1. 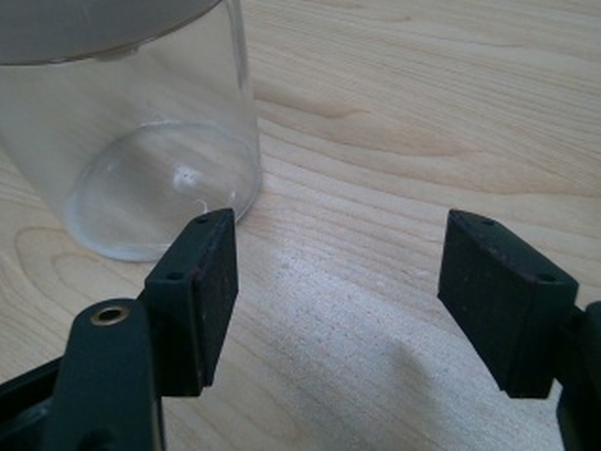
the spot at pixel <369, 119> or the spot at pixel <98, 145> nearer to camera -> The spot at pixel <98, 145> is nearer the lens.
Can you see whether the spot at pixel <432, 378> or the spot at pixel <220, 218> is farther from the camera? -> The spot at pixel <432, 378>, by depth.
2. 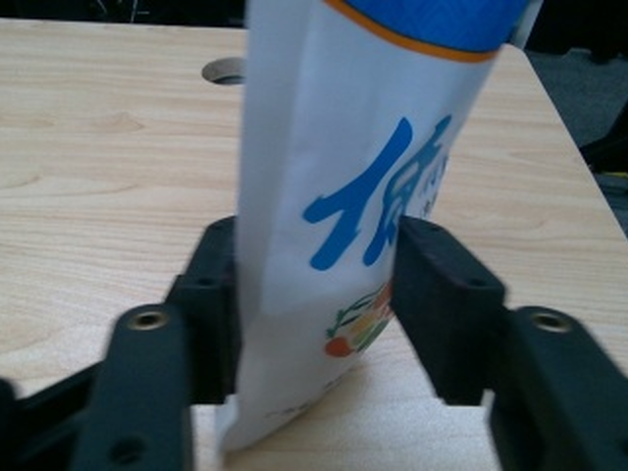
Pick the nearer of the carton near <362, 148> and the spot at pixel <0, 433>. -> The spot at pixel <0, 433>, it seems.
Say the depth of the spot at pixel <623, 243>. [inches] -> The depth is 9.2 inches.
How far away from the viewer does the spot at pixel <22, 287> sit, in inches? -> Maybe 7.8 inches.
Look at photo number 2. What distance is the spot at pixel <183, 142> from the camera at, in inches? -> It's roughly 11.1 inches from the lens.
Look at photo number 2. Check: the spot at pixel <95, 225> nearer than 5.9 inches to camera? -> No
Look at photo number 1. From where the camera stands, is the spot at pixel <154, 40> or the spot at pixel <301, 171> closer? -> That's the spot at pixel <154, 40>.
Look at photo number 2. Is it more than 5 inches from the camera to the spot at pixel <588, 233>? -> Yes
